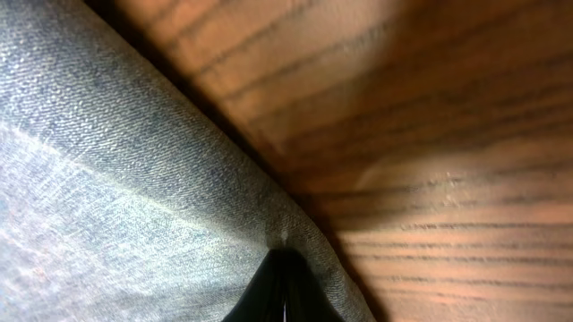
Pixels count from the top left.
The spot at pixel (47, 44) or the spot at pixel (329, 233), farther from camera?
The farther one is the spot at pixel (329, 233).
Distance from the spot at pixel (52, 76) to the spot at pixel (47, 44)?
About 7 mm, straight-line.
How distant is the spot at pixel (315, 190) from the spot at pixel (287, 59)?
It comes to 37 mm.
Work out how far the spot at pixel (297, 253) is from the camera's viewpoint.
Roughly 86 mm from the viewpoint.
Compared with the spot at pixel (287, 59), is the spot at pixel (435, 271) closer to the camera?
no
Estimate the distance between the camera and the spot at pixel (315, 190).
Roughly 82 mm from the viewpoint.
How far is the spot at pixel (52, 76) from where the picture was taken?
Looks like 68 mm.
